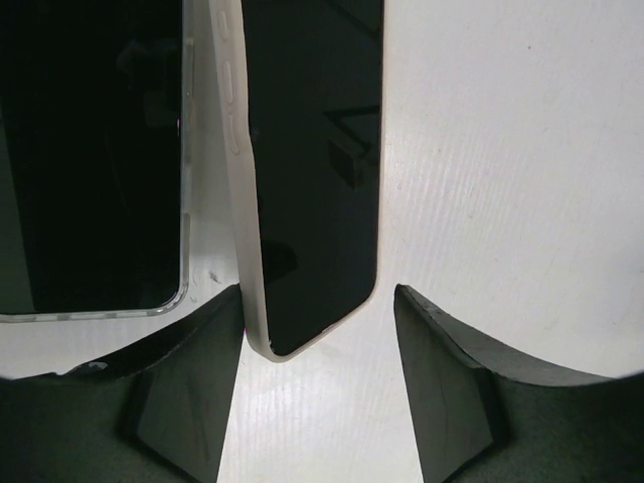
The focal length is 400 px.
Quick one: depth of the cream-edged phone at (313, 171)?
about 5.5 inches

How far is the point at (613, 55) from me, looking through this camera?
about 8.0 inches

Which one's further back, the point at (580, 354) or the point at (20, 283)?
the point at (580, 354)

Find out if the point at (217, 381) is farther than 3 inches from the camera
yes

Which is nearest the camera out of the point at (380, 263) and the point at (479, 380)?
the point at (479, 380)

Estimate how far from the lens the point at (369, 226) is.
about 7.1 inches

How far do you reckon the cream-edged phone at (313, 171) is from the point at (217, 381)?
about 3.0 inches

